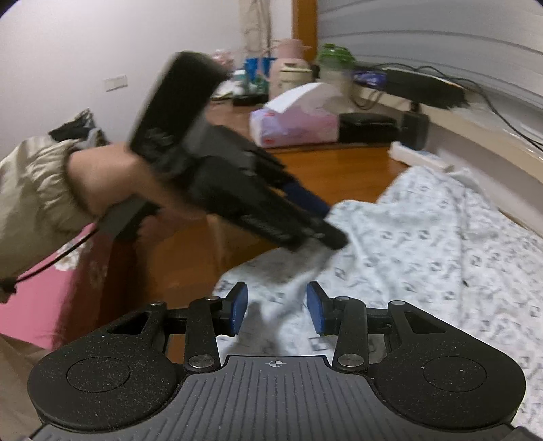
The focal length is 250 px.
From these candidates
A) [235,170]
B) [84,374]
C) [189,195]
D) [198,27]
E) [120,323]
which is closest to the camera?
[84,374]

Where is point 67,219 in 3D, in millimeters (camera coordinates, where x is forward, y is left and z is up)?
(179, 195, 5)

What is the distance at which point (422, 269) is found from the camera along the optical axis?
194mm

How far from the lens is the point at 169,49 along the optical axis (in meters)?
1.299

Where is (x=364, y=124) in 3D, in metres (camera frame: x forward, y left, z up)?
(0.454, -0.172, 0.197)

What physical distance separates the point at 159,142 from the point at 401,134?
0.408 m

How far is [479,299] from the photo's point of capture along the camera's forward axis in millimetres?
158

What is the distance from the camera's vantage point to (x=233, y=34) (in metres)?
1.324

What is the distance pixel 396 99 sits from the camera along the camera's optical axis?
407mm

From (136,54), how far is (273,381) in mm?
1950

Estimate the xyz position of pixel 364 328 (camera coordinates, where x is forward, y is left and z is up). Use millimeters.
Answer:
(73, -27, -33)

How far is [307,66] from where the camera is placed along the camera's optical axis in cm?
59.8

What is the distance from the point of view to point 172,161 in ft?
0.475

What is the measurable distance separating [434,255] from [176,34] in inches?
72.52

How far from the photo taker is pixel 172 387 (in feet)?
0.150

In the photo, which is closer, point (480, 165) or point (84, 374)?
point (84, 374)

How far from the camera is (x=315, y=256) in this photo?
209mm

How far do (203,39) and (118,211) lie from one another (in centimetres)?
167.7

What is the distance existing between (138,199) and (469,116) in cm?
45.2

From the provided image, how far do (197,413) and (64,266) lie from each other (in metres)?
0.956

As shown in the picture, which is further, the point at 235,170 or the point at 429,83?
the point at 429,83

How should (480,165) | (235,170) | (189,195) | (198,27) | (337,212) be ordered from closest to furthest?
1. (235,170)
2. (189,195)
3. (337,212)
4. (480,165)
5. (198,27)
